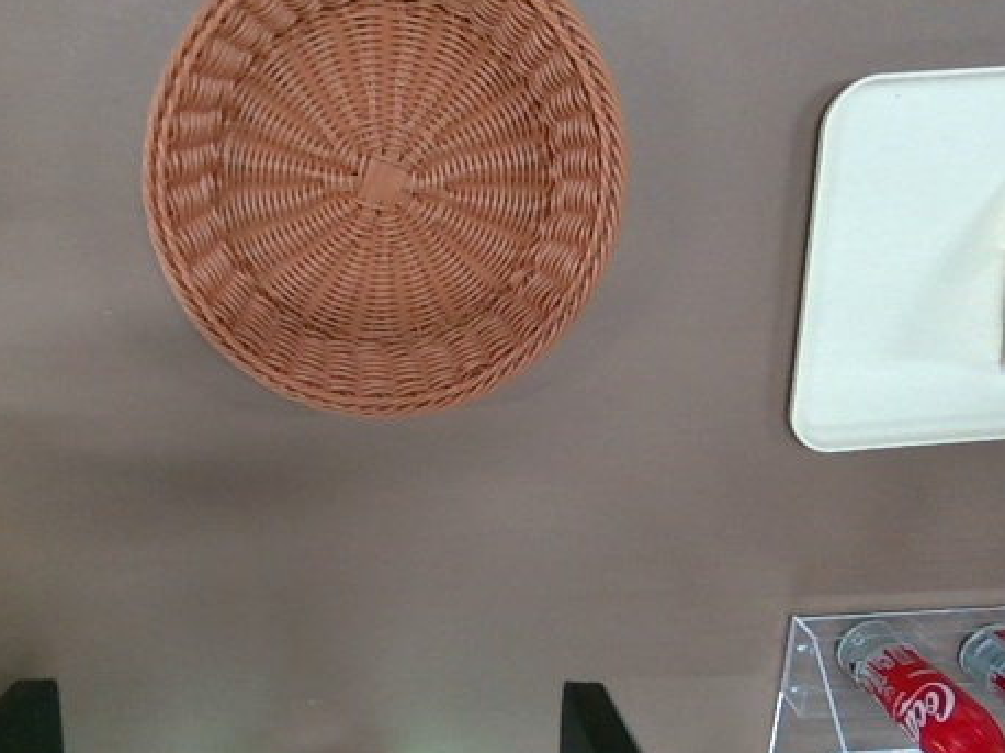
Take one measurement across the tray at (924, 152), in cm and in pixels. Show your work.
True span ~ 26.6 cm
Opposite edges: (933, 73), (933, 442)
Span in the image = 442 - 73 = 369 px
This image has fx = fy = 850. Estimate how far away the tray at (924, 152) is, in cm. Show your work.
Depth = focal length * true span / span in the image = 850 * 26.6 / 369 = 61.3 cm
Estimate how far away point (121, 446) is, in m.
0.628
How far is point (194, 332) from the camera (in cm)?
60.0
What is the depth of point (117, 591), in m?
0.670
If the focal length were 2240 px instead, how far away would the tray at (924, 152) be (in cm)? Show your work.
Depth = focal length * true span / span in the image = 2240 * 26.6 / 369 = 161.5 cm
